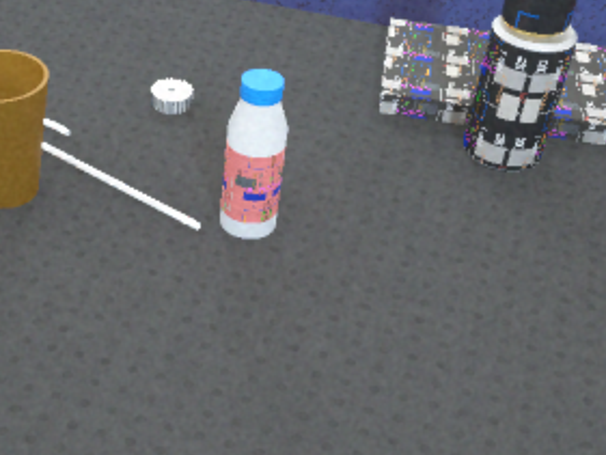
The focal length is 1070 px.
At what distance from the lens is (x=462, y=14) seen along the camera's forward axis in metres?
1.227

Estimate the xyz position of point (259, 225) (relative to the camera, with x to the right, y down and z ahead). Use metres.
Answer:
(-0.033, -0.002, 0.816)

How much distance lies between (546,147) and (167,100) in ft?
1.098

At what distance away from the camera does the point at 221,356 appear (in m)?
0.720

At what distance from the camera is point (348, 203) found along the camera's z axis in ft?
2.858

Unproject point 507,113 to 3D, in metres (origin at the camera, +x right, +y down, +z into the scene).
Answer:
(0.164, -0.093, 0.893)

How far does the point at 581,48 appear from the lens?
3.526ft

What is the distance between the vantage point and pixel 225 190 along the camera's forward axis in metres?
0.808

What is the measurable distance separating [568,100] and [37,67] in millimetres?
480

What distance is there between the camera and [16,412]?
65.9 centimetres

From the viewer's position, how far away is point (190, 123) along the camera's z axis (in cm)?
93.7

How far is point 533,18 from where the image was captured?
2.790ft

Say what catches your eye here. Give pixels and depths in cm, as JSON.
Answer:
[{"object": "gear", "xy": [171, 95], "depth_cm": 94.3}]
